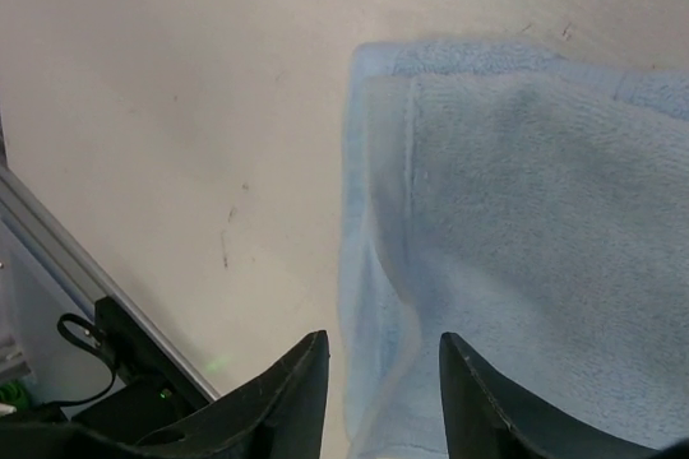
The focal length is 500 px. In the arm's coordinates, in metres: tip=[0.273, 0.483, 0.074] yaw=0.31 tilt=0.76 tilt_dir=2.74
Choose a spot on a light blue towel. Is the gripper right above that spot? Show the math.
Light blue towel: pixel (579, 217)
Where the gripper would land: (462, 287)
Gap right in the picture ≈ 0.039 m
Gap up in the picture ≈ 0.033 m
Picture right, in the arm's axes = (cos(yaw), sin(yaw)) = (cos(0.31), sin(0.31)) = (0.952, 0.305)
Picture up, in the arm's axes = (-sin(yaw), cos(yaw)) = (-0.305, 0.952)
Move = gap right · picture right + gap up · picture up = 0.039 · (0.952, 0.305) + 0.033 · (-0.305, 0.952) = (0.027, 0.043) m
Target = tip + move = (0.273, 0.483) + (0.027, 0.043) = (0.300, 0.526) m
Length of the move = √(0.027² + 0.043²) = 0.051 m
Lined up (within 0.02 m)? 0.051 ≥ 0.02, so no
